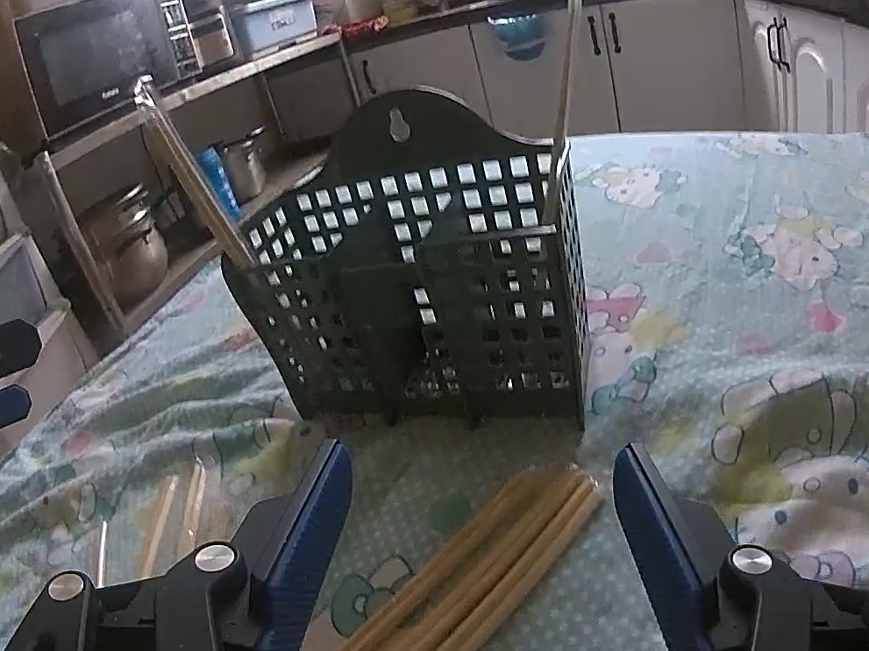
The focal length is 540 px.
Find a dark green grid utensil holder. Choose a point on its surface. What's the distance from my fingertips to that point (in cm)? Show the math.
Where the fingertips would meet: pixel (487, 469), depth ≈ 12.9 cm
Dark green grid utensil holder: pixel (416, 284), depth ≈ 23.9 cm
Ahead = object depth − fingertip depth = 23.9 − 12.9 = 11.0 cm
Right of the fingertips ≈ -3.1 cm
Down from the fingertips ≈ -5.3 cm
Distance = √(ahead² + right² + down²) = √(11.0² + (-3.1)² + (-5.3)²) = 12.6 cm
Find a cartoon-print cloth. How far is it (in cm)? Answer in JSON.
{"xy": [826, 363], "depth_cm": 24.6}
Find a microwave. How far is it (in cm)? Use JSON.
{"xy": [46, 102], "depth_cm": 67.4}
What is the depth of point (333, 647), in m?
0.19
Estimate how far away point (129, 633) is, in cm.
5.7
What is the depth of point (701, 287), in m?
0.34
